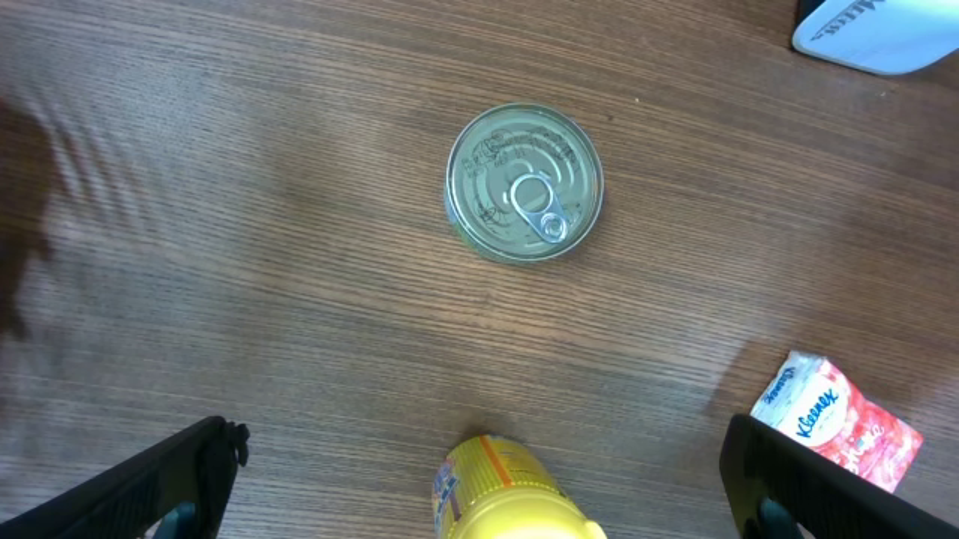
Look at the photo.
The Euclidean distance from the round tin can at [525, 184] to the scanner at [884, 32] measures 22 centimeters.
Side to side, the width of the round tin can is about 8 centimeters.
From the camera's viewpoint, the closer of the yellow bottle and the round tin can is the yellow bottle.
